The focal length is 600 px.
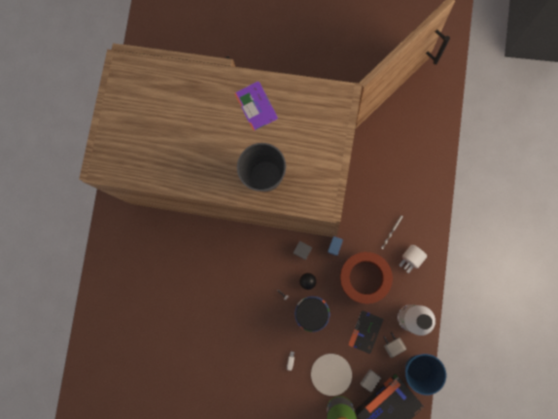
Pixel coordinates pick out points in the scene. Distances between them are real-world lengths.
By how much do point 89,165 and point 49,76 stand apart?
1412mm

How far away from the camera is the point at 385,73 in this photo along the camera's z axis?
3.972 ft

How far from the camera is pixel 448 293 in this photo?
2179 mm

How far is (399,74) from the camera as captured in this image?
1.33 metres

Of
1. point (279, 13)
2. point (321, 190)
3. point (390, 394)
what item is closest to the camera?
point (321, 190)

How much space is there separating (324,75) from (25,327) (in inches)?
60.50

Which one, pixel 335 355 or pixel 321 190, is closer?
pixel 321 190

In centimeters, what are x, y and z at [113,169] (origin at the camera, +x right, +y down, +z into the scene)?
(-32.4, -7.8, 117.6)

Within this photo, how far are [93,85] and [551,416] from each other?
208.6 centimetres

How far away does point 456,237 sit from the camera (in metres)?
2.20

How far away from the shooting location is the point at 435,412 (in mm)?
2128

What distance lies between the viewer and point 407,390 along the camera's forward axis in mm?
1305

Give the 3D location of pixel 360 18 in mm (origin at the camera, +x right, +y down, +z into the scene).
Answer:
(202, -473, 1495)

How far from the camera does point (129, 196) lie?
1.31 m

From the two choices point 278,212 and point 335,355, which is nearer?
point 278,212

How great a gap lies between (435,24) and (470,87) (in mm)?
1138

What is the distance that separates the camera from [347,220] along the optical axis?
4.693 feet
